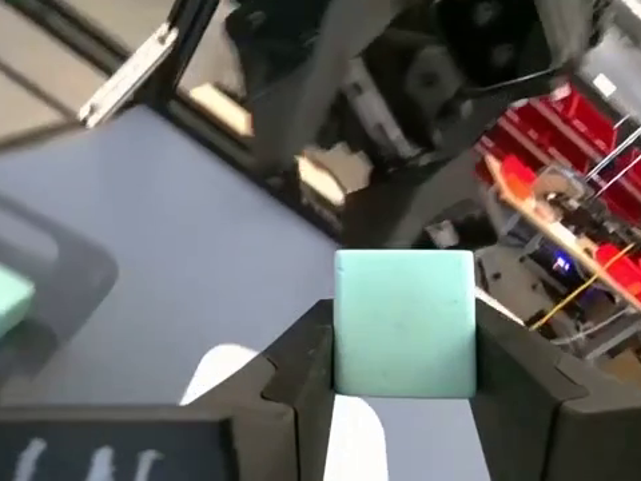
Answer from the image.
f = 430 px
how far apart point (26, 405) and point (505, 142)
A) 523 mm
B) 4292 mm
C) 2128 mm
D) 1055 mm

B

what depth is point (630, 28) at
A) 3583 mm
B) 2536 mm
C) 5061 mm

A

Estimate depth: point (488, 31).
A) 170 mm
B) 365 mm

A

Find the difference in distance from the camera, point (505, 142) versus point (114, 55).
A) 8234 mm
B) 3372 mm
C) 12866 mm
D) 5269 mm

B

How far back from the lens is point (574, 322)?
A) 1593 mm
B) 3437 mm

B

Is point (26, 405) farther from the camera than point (91, 123), or is it the other way around?
A) point (91, 123)
B) point (26, 405)

A

